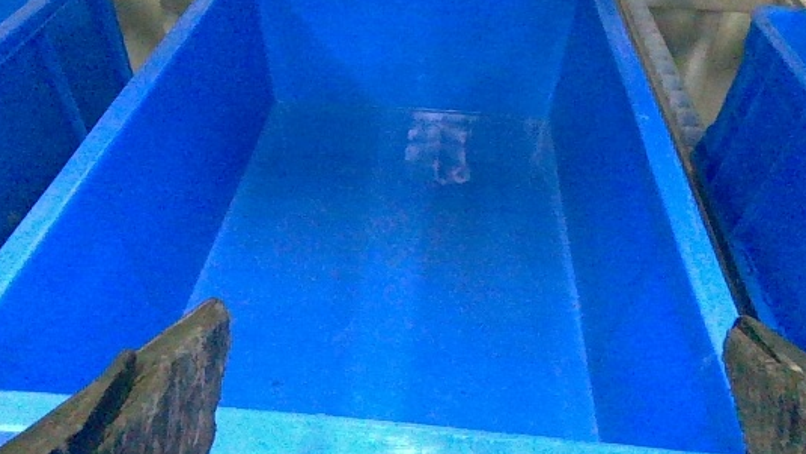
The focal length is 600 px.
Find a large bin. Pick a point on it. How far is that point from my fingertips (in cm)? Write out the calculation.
Where the fingertips would meet: pixel (469, 319), depth ≈ 10.2 cm
Large bin: pixel (409, 160), depth ≈ 63.6 cm
Forward = object depth − fingertip depth = 63.6 − 10.2 = 53.4 cm
Right of the fingertips ≈ -1.7 cm
Down from the fingertips ≈ -5.5 cm
Distance = √(forward² + right² + down²) = √(53.4² + (-1.7)² + (-5.5)²) = 53.7 cm
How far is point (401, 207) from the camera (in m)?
0.581
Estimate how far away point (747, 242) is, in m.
0.462
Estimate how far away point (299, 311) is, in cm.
47.9
